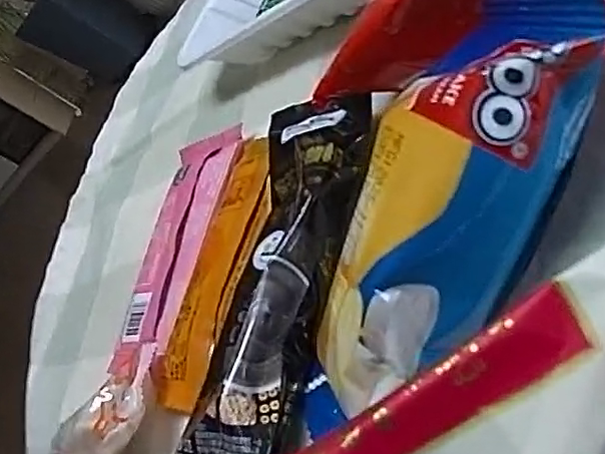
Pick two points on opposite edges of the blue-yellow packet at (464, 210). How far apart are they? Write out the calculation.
Physical size ≈ 4.3 cm
Edge pixels: (368, 168), (535, 241)
Apparent size = √((535 − 368)² + (241 − 168)²) = 182 px
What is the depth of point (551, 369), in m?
0.103
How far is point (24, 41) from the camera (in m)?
2.573
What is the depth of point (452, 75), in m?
0.132
